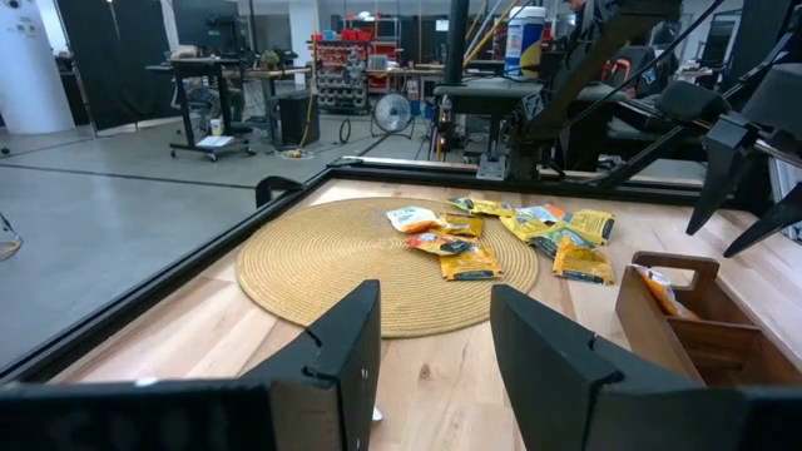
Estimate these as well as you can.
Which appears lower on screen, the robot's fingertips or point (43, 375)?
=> point (43, 375)
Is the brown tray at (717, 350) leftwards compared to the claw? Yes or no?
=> no
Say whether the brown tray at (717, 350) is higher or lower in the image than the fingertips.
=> lower
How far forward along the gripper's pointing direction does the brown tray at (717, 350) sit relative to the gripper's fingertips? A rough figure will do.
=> roughly 0.17 m
